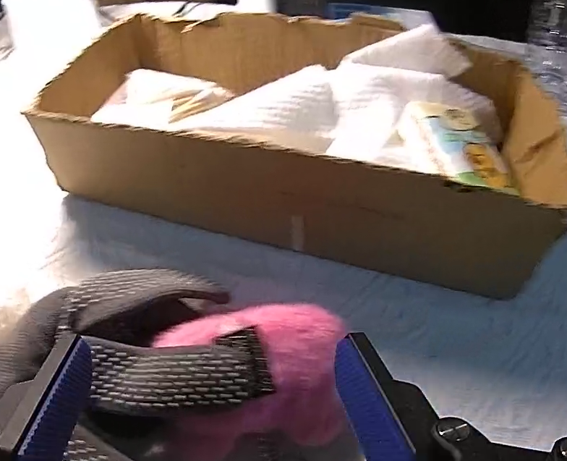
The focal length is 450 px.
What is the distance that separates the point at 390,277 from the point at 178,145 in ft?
0.371

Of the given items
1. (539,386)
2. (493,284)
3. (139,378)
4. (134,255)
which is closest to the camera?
(139,378)

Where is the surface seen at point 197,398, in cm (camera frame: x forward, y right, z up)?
(13.4, -2.6, -5.4)

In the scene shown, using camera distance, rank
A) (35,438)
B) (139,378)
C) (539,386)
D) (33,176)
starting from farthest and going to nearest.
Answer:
(33,176) > (539,386) > (139,378) > (35,438)

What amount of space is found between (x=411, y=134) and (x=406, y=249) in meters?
0.068

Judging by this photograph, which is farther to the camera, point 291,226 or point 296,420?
point 291,226

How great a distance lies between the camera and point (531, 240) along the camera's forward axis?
160mm

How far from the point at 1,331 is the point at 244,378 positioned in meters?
0.092

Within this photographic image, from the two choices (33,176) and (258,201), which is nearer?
(258,201)

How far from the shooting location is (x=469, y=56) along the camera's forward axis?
0.231 meters

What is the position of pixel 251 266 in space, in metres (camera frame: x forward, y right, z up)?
(0.209, -0.015, -0.017)

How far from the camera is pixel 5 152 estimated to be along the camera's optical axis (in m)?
0.271

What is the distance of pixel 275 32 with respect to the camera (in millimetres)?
258

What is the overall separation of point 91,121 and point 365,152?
135mm

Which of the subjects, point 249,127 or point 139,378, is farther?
point 249,127

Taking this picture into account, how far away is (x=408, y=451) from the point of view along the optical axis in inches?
2.92

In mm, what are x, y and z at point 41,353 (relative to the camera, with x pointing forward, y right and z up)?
(129, -79, -42)

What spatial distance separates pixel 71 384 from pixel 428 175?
0.419 feet

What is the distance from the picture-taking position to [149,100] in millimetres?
246

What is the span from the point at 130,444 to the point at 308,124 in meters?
0.175

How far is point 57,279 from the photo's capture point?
0.201 m

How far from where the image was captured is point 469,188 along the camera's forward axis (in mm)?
148

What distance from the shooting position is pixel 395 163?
0.221 metres
